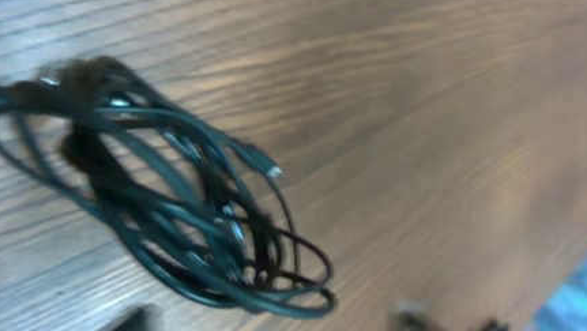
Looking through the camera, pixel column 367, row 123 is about 346 mm away.
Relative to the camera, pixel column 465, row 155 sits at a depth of 441 mm.
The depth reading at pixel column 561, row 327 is 945 mm.
